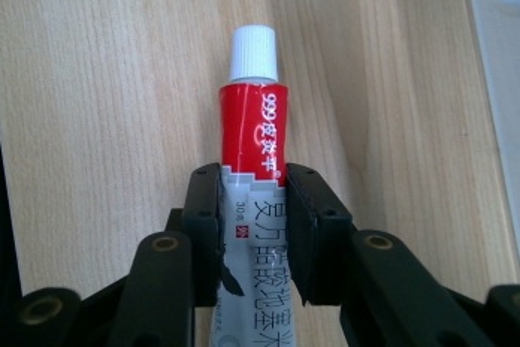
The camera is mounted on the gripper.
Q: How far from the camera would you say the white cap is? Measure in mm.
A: 83 mm
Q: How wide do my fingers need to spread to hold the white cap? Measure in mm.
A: 11 mm
